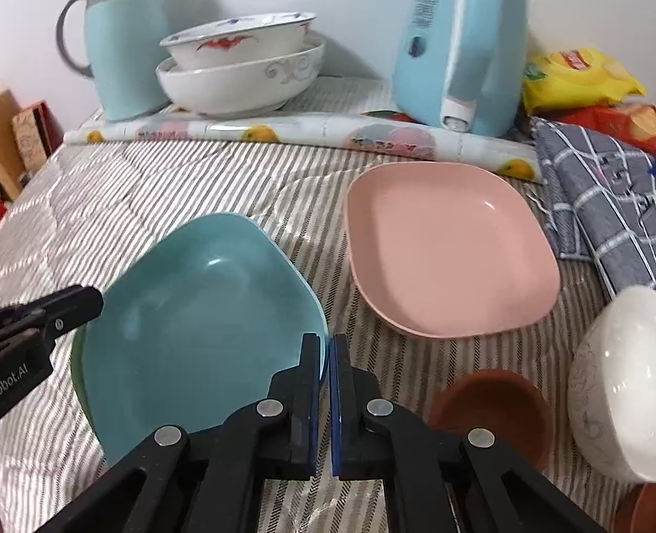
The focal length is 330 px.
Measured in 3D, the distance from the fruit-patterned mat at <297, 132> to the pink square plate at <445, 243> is 16.5 centimetres.
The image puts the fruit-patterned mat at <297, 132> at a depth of 28.2 centimetres.
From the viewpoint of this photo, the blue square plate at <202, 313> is 18.8 centimetres away.
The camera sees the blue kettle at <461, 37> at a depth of 18.0 centimetres.
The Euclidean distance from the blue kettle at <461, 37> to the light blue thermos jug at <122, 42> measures 38.1 centimetres.
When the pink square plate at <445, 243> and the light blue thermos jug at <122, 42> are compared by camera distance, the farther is the light blue thermos jug.
